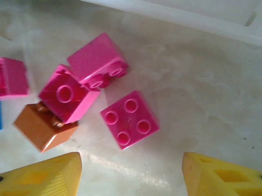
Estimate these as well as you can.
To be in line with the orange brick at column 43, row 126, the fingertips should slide 61 mm left.
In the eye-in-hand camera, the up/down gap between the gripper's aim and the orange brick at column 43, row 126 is 7 mm up.
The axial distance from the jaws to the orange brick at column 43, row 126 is 23 mm.
